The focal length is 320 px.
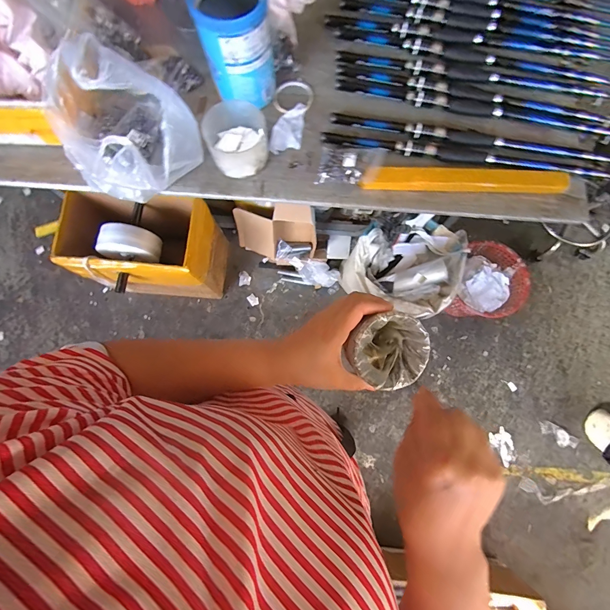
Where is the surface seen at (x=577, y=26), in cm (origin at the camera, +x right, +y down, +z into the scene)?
(59.0, -60.1, 68.3)

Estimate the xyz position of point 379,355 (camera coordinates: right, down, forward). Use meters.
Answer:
(0.080, 0.055, 0.340)

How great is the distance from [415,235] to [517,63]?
0.464 m

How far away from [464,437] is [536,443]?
1364 mm

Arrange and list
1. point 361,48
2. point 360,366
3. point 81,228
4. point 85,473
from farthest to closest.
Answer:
point 81,228
point 361,48
point 360,366
point 85,473

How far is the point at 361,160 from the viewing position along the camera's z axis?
1.926 ft

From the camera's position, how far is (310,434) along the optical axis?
0.317 meters

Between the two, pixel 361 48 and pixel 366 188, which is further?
pixel 361 48

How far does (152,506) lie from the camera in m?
0.181

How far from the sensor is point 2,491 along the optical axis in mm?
157

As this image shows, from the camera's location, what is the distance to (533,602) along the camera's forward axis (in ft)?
3.167

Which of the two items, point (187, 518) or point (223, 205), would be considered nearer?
point (187, 518)

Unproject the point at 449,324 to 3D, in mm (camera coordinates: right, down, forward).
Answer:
(620, 83, 1355)

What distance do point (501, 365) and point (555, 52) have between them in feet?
3.446

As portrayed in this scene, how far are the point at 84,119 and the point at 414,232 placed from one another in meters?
0.887

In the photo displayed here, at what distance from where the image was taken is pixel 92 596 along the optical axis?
149 mm

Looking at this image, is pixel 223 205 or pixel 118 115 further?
pixel 223 205

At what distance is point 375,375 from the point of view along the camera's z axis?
0.337 m

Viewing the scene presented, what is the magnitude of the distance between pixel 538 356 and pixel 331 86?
1306mm

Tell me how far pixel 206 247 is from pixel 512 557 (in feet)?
5.192

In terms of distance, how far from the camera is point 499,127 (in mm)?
641

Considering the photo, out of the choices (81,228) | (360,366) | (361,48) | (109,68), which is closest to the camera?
(360,366)

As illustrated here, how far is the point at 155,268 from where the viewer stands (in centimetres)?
104.1
